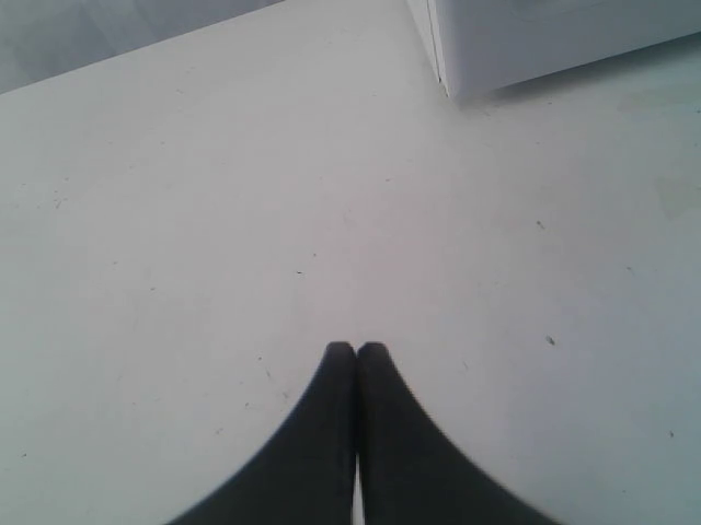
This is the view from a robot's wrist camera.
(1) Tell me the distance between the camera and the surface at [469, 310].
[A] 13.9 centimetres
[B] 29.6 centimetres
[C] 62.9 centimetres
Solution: B
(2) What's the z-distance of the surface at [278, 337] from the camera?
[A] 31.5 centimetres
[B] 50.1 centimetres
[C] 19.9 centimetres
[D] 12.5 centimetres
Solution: A
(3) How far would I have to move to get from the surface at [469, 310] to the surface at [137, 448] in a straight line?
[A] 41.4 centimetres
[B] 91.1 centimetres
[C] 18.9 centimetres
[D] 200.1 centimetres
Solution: C
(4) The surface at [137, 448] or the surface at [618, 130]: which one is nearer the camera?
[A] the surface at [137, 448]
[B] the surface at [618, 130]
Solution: A
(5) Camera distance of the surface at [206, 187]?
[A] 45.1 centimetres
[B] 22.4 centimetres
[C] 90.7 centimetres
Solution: A
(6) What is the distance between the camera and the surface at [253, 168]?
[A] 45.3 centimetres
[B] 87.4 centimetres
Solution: A
